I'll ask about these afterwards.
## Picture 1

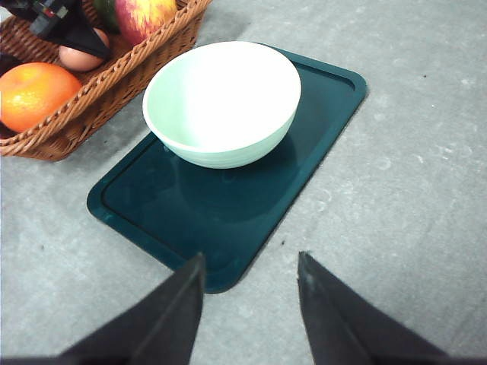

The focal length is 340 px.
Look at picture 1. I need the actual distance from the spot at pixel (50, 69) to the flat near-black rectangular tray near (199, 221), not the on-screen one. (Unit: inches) 8.3
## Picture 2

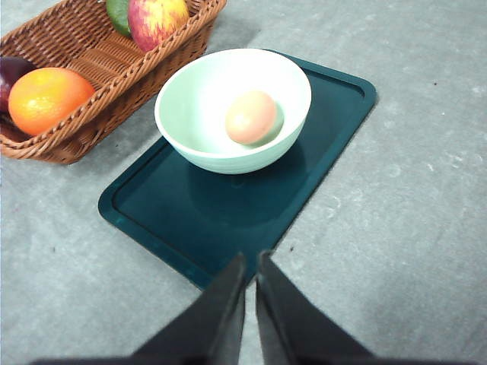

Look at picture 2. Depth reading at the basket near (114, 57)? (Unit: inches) 17.6
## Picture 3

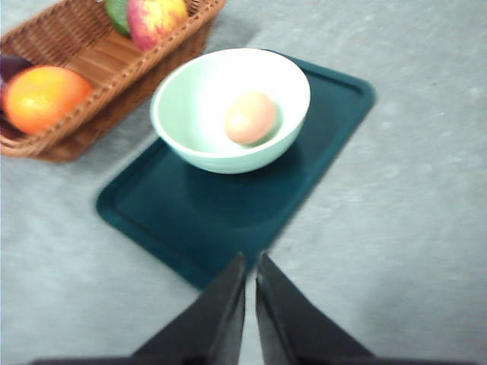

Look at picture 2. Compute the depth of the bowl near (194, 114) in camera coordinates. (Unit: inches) 13.2
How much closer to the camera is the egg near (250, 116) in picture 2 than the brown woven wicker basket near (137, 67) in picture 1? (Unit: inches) 2.0
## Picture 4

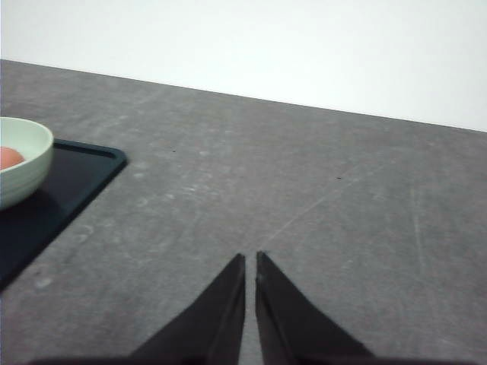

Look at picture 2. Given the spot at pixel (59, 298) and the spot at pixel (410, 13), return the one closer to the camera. spot at pixel (59, 298)
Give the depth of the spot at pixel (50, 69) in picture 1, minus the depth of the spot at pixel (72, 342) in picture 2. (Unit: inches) 3.1
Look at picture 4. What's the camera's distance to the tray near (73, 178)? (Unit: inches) 15.1
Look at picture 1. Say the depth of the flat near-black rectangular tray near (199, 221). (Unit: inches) 11.5
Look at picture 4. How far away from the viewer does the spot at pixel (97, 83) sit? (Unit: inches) 27.1
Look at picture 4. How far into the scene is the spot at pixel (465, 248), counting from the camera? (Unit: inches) 14.2
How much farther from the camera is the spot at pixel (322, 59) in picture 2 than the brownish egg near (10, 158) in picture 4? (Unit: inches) 3.3
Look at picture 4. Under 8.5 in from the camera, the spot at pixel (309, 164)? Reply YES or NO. NO
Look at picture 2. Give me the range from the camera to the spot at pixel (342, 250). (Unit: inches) 10.7
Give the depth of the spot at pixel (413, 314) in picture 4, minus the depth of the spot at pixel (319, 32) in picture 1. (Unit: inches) -5.9
